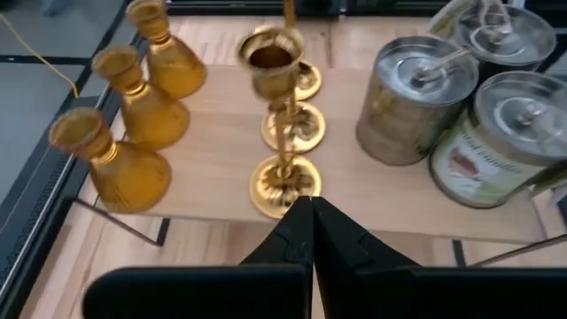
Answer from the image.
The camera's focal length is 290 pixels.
[request] What would you say the width of the silver tin at pixel (410, 105) is? Report lengths in cm. Reply in plain English.
[reply] Just about 7.0 cm.
[request] Could you estimate how far the amber bell-shaped candle stick holder at pixel (130, 169) is from the camera? Report lengths in cm. Reply in plain English.
[reply] The depth is 24.4 cm.
